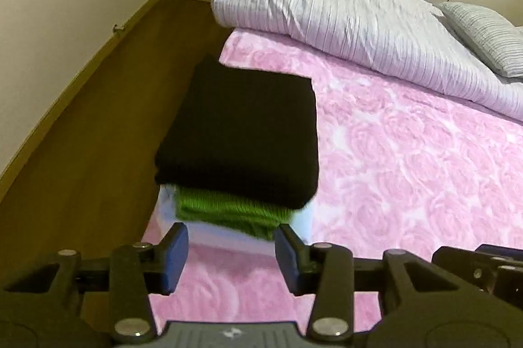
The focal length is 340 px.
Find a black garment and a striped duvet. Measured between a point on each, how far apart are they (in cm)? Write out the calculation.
Black garment: pixel (242, 135), depth ≈ 45.5 cm
Striped duvet: pixel (360, 21), depth ≈ 87.7 cm
Offset across the image ≈ 50.3 cm
Depth offset = 87.7 − 45.5 = 42.2 cm
Straight-line distance = √(offset across the image² + depth offset²) = √(50.3² + 42.2²) = 65.7 cm
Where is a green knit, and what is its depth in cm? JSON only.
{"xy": [256, 218], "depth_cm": 42.5}
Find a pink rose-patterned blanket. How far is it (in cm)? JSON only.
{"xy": [420, 169], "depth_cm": 68.0}
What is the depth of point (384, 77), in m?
0.91
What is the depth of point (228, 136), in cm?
44.9
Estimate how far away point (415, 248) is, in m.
0.54
